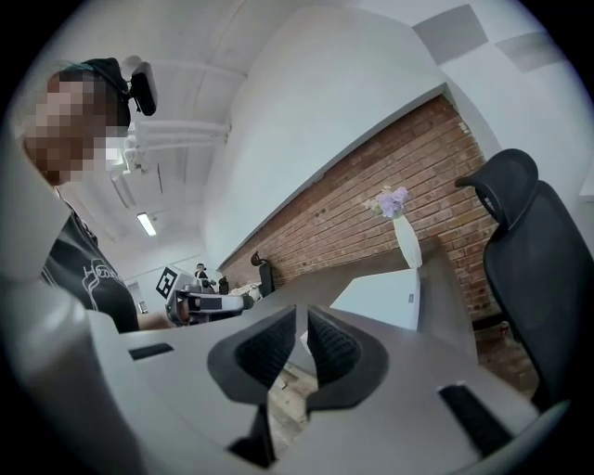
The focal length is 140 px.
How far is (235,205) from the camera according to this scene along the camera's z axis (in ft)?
6.080

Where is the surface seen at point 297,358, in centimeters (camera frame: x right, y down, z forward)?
(-0.3, 33.0, 30.8)

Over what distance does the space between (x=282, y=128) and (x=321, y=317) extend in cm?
129.0

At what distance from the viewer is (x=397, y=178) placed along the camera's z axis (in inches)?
26.84

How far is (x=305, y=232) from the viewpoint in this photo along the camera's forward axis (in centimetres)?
128.3

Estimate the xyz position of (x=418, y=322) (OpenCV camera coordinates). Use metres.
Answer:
(0.273, 0.197, 0.232)

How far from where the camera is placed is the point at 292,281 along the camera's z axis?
4.269 feet

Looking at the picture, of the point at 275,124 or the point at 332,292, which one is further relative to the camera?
the point at 275,124

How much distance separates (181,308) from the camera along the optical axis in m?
0.191

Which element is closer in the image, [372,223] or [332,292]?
[332,292]

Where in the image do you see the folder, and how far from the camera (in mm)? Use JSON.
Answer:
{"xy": [385, 299], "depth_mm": 313}

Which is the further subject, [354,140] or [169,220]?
[169,220]

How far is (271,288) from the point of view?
1.559m

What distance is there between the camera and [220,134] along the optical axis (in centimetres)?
154.7

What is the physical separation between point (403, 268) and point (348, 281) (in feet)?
0.927

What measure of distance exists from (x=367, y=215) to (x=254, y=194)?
1142 millimetres

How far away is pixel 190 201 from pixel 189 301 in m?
3.948

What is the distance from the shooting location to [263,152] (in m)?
1.194
